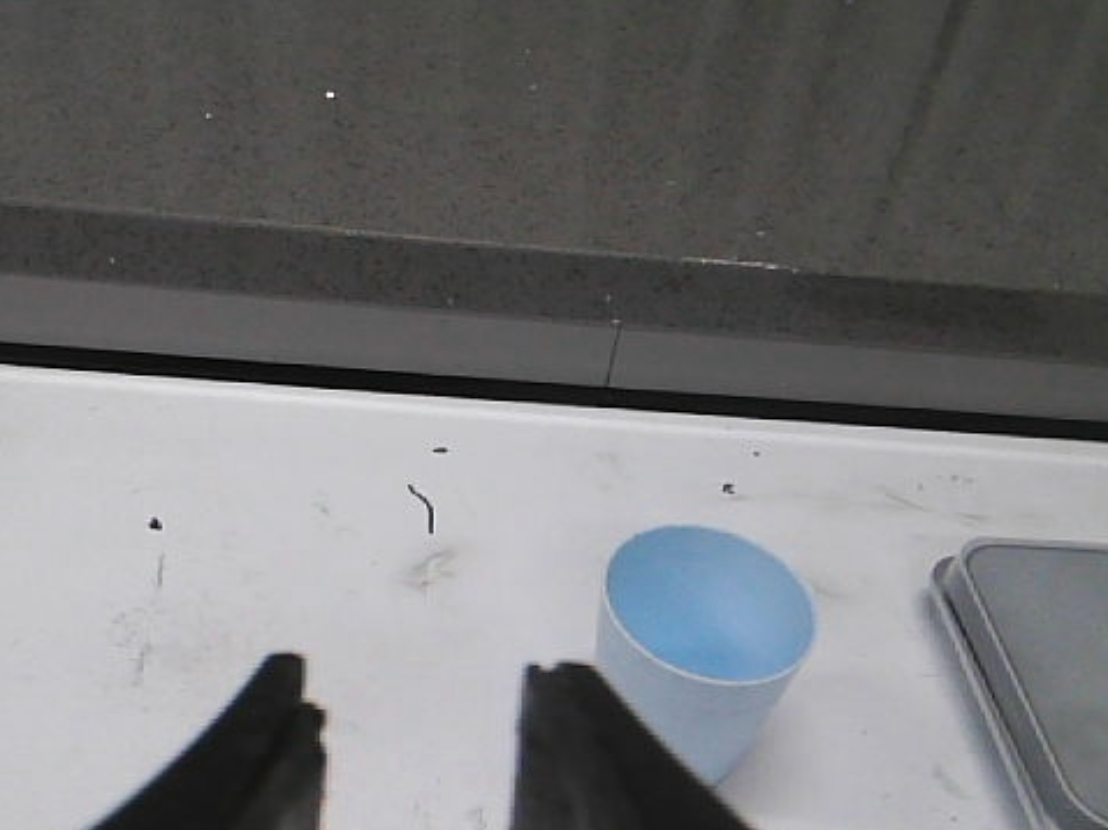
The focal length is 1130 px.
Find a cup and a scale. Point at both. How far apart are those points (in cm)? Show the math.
Cup: at (705, 629), depth ~ 45.1 cm
Scale: at (1067, 629), depth ~ 46.6 cm
Difference in the image plane ~ 15.0 cm
Depth difference = 46.6 - 45.1 = 1.5 cm
Distance = sqrt(difference in the image plane**2 + depth difference**2) = sqrt(15.0**2 + 1.5**2) = 15.1 cm
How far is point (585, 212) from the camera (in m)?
0.579
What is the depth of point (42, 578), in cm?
49.2
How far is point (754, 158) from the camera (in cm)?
64.2
